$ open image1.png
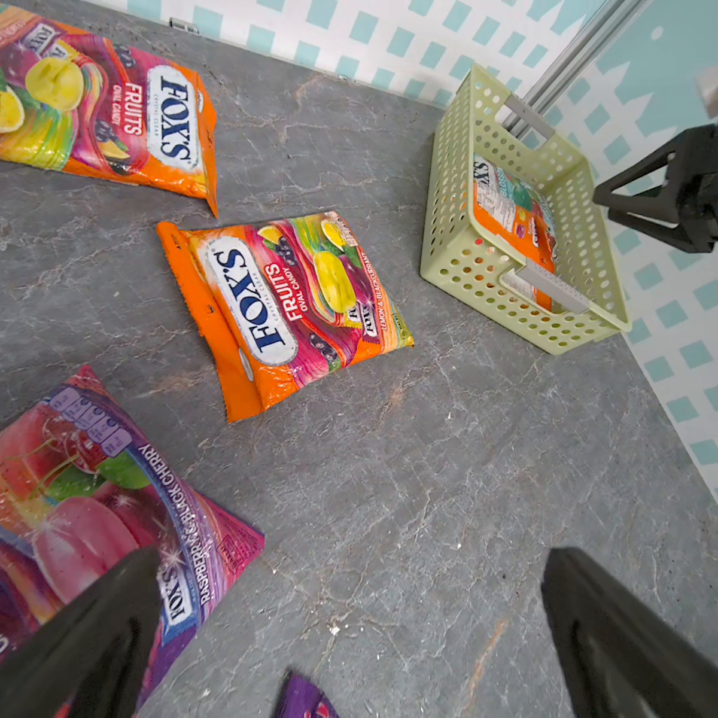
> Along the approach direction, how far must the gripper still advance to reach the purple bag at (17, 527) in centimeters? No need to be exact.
5 centimetres.
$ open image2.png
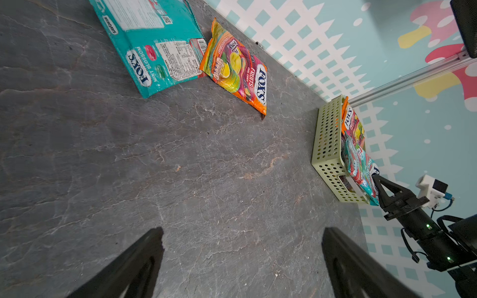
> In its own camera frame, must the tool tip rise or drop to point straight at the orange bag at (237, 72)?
Needs to go up.
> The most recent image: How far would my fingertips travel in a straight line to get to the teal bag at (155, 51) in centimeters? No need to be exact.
24 centimetres.
